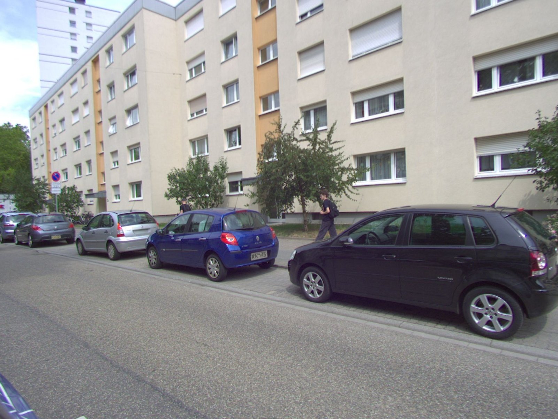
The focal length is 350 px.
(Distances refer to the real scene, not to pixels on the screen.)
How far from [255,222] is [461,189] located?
345 inches

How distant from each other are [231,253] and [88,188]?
105 ft

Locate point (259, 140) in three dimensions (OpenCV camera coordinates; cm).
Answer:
(-115, -391, 2038)

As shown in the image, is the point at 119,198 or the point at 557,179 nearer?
the point at 557,179

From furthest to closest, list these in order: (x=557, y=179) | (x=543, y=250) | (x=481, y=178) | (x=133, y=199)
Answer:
(x=133, y=199)
(x=481, y=178)
(x=557, y=179)
(x=543, y=250)

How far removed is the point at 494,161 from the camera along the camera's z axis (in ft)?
40.5

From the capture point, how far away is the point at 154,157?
2450 centimetres

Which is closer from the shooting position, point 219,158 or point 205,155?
point 219,158

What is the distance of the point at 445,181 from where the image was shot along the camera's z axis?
42.7 feet

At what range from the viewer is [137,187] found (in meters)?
27.2

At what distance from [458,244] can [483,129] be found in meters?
9.92

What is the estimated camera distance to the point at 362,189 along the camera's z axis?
1541 cm

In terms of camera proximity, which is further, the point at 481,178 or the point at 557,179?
the point at 481,178

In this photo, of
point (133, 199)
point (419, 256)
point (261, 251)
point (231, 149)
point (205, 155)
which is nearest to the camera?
point (419, 256)

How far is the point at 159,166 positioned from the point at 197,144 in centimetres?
315

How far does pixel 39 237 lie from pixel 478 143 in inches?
710

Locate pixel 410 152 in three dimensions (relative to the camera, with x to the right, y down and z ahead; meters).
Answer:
(5.21, -2.22, 13.90)

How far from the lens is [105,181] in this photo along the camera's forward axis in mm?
32336

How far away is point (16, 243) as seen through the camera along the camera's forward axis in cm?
1703

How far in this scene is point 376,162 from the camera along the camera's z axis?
15595 millimetres

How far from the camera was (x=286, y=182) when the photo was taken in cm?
1460

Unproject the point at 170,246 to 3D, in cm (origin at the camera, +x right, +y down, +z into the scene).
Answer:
(-259, 86, 824)

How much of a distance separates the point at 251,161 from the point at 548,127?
14295 mm
